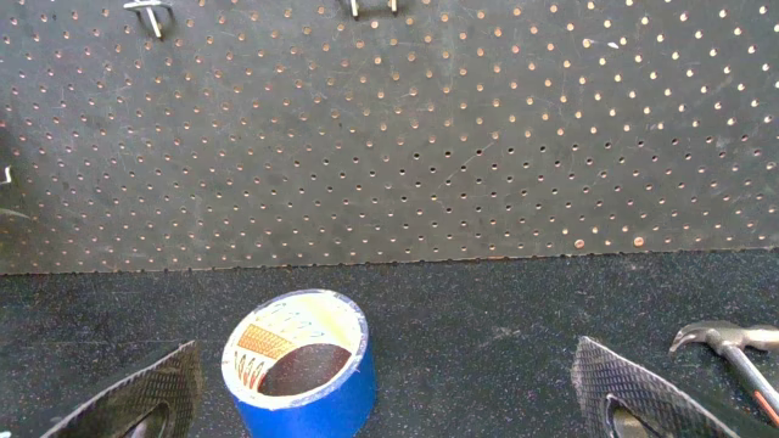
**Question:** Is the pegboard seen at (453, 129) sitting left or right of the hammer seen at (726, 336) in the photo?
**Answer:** Left

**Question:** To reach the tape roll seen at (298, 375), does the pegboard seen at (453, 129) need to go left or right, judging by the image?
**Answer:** Left

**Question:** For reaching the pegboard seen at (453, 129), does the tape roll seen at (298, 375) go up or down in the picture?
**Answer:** Up

